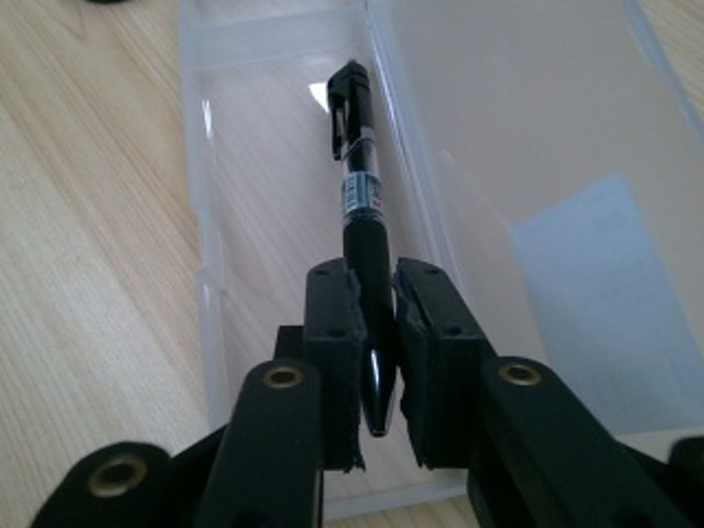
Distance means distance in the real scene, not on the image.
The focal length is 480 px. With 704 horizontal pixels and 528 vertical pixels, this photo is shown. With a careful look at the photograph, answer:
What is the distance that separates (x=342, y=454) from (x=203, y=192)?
12.5 cm

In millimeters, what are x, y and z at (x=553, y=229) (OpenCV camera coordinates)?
(72, -12, 173)

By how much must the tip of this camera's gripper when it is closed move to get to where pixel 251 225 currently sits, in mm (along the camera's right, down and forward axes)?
(-41, -20, 58)

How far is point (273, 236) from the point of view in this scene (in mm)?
170

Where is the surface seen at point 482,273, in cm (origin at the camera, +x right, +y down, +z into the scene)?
(4.5, 0.3, 16.7)

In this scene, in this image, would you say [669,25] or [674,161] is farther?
[669,25]

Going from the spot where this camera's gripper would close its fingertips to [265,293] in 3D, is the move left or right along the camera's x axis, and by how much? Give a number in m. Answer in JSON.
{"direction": "left", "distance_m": 0.034}

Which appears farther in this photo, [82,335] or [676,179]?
[676,179]

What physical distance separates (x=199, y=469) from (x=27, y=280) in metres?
0.138

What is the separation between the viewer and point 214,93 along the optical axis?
190 millimetres

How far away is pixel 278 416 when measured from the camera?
2.44 inches

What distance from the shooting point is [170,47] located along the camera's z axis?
0.197m

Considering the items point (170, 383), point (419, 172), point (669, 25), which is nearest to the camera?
point (170, 383)

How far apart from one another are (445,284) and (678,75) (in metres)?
0.173

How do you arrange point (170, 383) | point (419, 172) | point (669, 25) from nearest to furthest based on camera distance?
point (170, 383) < point (419, 172) < point (669, 25)

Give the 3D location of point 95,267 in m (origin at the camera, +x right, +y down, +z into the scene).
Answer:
(-0.090, 0.001, 0.164)

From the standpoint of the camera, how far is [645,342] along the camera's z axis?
160 mm

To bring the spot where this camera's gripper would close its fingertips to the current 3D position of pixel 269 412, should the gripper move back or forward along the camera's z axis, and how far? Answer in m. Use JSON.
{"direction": "back", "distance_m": 0.050}

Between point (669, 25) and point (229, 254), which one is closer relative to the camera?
point (229, 254)

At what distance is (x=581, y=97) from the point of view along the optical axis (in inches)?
7.55

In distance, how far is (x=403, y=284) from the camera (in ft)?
0.329

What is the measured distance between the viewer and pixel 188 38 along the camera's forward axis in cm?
19.9

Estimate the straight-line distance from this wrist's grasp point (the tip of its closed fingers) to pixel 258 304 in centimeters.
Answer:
6.1

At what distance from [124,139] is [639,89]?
204mm

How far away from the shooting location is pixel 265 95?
0.623 ft

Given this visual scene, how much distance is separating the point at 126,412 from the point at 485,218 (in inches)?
5.42

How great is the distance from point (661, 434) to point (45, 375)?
0.643ft
